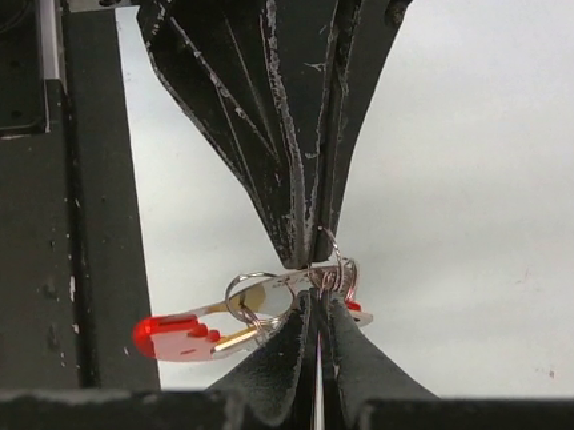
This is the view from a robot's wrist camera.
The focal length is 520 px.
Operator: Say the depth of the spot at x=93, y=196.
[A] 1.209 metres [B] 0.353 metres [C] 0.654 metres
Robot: [B]
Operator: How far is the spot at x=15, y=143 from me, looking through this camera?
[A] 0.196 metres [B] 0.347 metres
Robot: [B]
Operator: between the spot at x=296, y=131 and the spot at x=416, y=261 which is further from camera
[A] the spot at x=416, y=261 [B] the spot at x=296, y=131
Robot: [A]
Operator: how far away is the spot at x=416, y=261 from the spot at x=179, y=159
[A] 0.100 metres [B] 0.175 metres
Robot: [B]
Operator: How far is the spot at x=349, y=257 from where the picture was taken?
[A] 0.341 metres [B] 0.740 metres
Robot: [A]
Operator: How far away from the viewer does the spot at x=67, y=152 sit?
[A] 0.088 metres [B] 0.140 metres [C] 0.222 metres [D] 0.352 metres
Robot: [D]
